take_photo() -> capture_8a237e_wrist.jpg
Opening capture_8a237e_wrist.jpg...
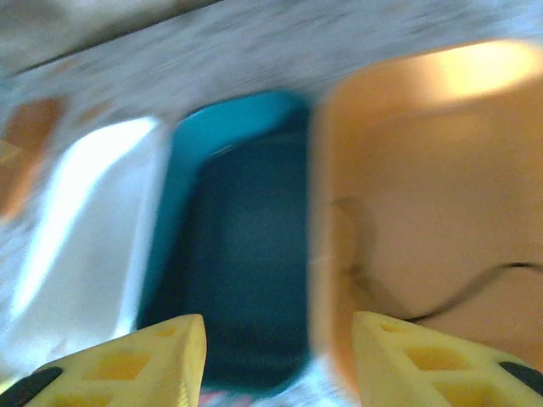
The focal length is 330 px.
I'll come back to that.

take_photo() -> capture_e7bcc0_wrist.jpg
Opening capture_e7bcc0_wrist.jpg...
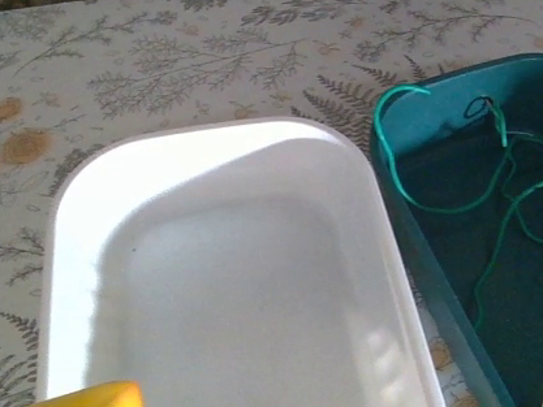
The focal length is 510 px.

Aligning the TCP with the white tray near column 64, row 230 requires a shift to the left.
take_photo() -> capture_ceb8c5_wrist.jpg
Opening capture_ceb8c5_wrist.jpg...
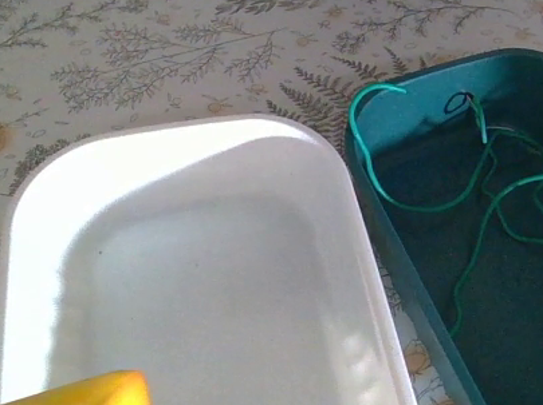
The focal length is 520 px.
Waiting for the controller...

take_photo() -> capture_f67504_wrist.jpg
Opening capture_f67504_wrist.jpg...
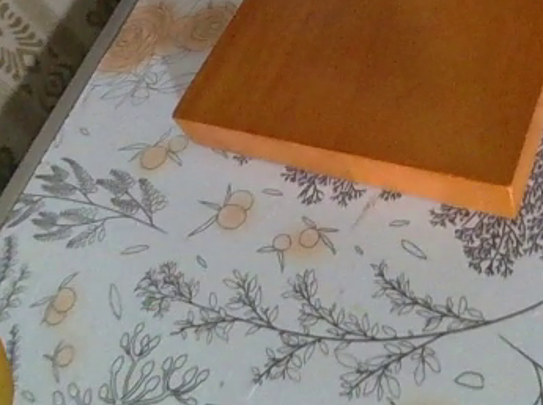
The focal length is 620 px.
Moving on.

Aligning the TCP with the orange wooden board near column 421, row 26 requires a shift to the right.
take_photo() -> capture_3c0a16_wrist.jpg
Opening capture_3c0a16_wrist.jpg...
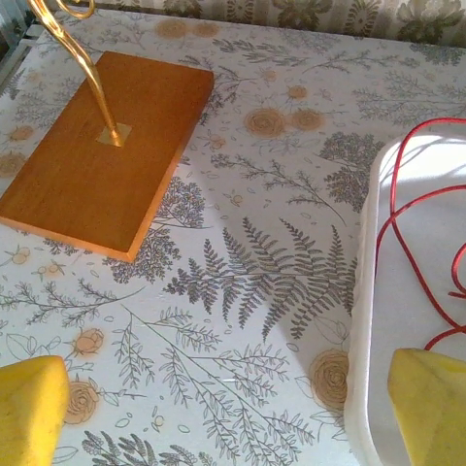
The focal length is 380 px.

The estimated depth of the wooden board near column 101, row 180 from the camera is 313mm.
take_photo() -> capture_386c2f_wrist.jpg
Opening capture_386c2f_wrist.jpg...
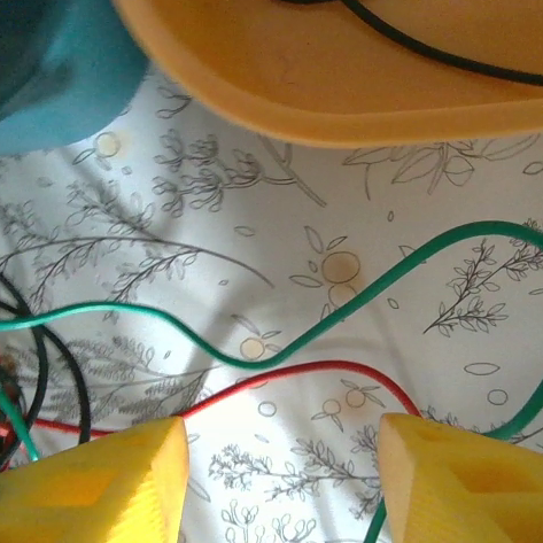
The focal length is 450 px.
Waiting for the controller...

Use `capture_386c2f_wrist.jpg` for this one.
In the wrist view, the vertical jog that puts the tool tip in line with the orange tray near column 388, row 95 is 61mm up.
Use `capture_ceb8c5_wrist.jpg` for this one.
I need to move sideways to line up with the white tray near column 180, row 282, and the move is 95mm left.
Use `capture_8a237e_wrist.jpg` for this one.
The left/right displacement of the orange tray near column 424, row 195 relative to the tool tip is 124mm right.
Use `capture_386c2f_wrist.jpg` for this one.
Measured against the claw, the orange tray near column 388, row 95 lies right.
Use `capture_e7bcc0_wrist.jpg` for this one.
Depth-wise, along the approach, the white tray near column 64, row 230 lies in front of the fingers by 147mm.
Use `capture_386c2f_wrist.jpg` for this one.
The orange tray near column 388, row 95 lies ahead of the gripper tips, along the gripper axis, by 82mm.
